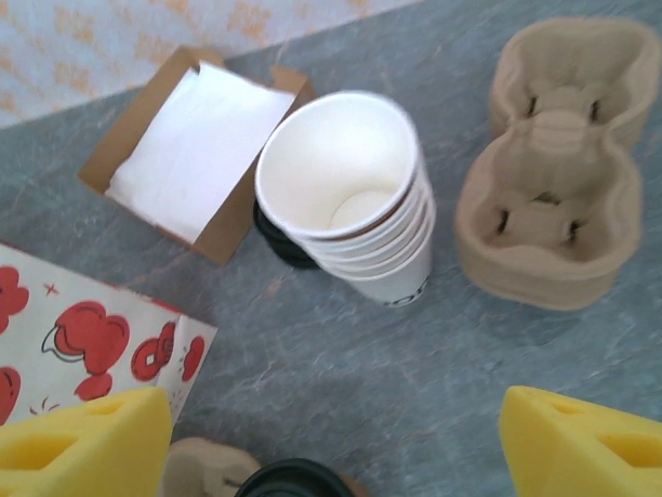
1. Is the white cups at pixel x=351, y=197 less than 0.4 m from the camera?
yes
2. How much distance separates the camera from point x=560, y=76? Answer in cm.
about 33.9 cm
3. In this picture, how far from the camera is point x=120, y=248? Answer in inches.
about 19.4 in
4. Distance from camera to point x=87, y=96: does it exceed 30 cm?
yes
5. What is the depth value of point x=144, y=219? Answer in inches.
about 18.4 in
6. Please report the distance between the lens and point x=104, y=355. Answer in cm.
about 28.5 cm
